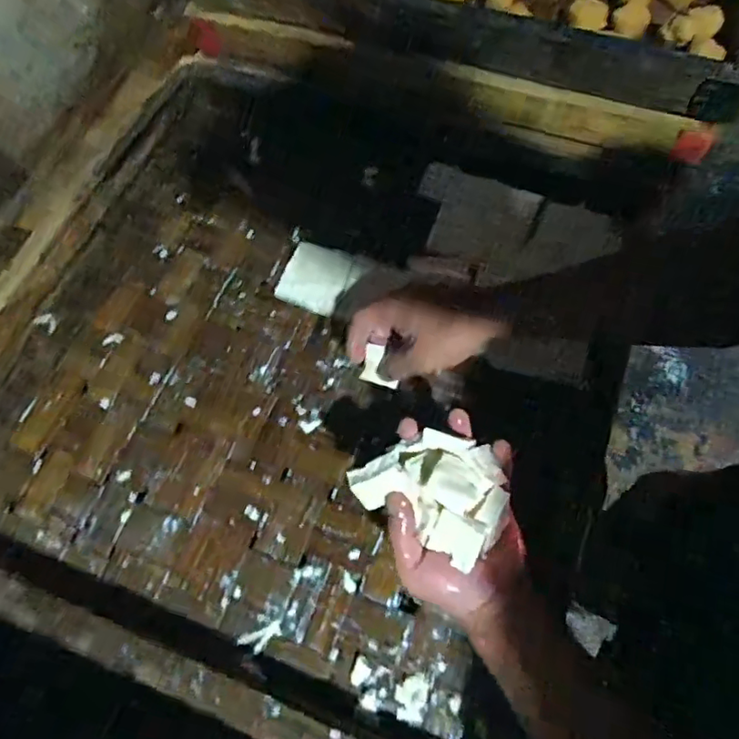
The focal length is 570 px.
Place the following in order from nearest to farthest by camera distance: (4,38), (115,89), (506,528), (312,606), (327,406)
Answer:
(506,528)
(312,606)
(327,406)
(4,38)
(115,89)

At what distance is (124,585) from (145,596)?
0.071ft

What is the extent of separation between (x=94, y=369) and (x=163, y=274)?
0.406 feet

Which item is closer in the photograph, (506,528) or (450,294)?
(506,528)

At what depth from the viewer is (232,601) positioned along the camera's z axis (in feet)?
1.724

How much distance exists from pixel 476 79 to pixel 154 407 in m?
0.477

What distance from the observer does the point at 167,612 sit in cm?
52.2

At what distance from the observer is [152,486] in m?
0.564

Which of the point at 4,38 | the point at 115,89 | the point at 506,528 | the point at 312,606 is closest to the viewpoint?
the point at 506,528

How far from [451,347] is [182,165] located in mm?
429

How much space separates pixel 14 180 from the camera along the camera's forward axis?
35.33 inches

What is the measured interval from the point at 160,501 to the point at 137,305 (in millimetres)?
215

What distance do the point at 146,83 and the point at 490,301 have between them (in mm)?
795

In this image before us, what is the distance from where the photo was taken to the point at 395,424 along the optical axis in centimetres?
56.3

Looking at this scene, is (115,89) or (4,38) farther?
(115,89)

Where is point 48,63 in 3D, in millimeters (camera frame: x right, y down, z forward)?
(-496, -483, 889)

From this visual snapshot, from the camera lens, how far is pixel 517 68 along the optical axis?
22.09 inches

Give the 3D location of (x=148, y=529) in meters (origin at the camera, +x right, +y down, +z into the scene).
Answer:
(-0.196, 0.140, 0.549)

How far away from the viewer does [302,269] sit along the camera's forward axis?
60.0 centimetres

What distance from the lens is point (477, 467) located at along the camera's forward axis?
439 millimetres

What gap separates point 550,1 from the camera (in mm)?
606

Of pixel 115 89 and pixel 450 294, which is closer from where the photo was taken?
pixel 450 294

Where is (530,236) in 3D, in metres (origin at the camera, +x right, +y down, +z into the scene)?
(0.189, -0.158, 0.643)
